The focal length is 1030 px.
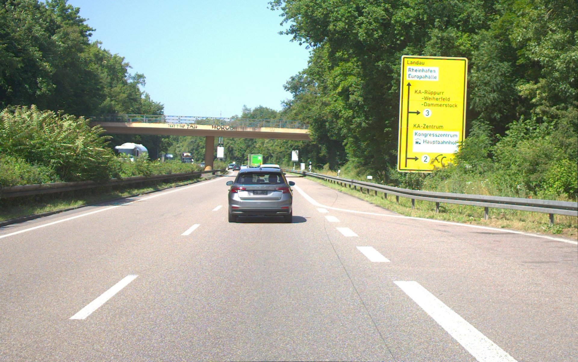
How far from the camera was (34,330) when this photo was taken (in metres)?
9.34

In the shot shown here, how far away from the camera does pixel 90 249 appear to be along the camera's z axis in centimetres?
1817

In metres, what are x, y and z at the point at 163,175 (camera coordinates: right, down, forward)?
(-7.41, -0.09, 61.92)

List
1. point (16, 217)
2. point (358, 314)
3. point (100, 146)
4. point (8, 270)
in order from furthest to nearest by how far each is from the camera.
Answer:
1. point (100, 146)
2. point (16, 217)
3. point (8, 270)
4. point (358, 314)

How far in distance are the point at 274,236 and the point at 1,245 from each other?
5.77 metres

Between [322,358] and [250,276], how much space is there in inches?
235

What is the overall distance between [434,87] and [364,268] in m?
32.8

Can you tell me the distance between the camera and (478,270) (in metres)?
15.3

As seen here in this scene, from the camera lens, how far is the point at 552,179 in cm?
3052

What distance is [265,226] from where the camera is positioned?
2531 centimetres

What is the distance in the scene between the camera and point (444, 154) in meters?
47.3

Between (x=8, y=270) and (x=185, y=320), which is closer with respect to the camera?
(x=185, y=320)

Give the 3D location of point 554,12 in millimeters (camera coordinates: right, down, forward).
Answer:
(9950, -6089, 38375)

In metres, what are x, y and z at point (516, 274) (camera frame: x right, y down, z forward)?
(3.28, 1.38, 14.76)

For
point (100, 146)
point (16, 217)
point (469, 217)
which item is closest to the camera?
point (16, 217)

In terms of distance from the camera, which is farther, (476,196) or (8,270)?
(476,196)

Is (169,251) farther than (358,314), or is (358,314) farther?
(169,251)

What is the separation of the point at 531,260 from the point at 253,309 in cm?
746

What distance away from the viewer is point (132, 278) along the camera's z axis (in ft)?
44.9

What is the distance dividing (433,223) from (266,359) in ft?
63.8

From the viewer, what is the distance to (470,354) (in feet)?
27.7

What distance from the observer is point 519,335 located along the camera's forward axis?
30.7 feet

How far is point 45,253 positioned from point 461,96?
107 ft
